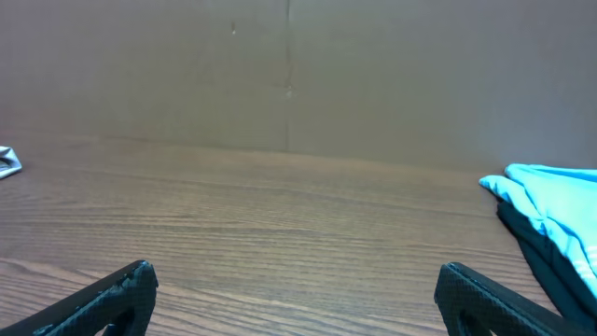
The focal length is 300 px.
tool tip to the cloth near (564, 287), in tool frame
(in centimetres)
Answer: Right: 29.2 cm, down: 18.5 cm and forward: 17.4 cm.
